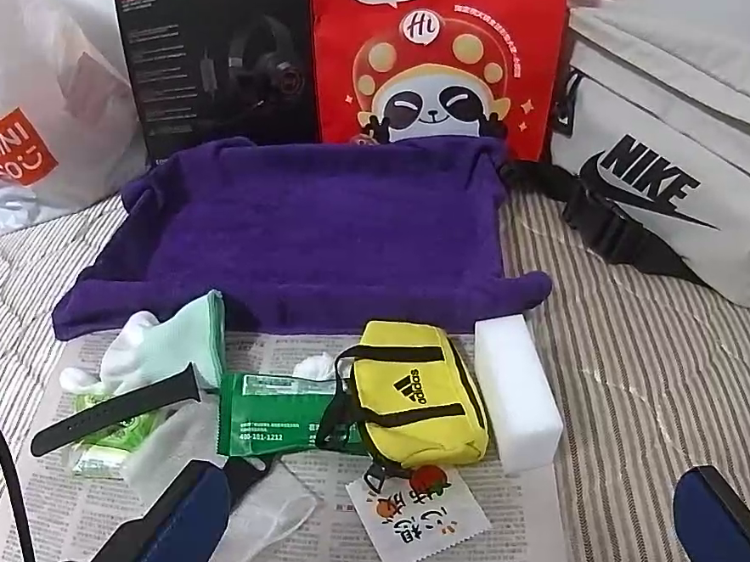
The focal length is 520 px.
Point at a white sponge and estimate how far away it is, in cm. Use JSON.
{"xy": [519, 390], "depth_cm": 28.2}
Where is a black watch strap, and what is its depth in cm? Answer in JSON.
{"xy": [120, 411], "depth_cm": 28.0}
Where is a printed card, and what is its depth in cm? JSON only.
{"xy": [417, 517], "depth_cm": 27.7}
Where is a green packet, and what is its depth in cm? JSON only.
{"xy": [273, 419], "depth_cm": 30.5}
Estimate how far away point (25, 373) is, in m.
0.326
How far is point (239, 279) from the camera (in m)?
0.402
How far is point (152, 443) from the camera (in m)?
0.269
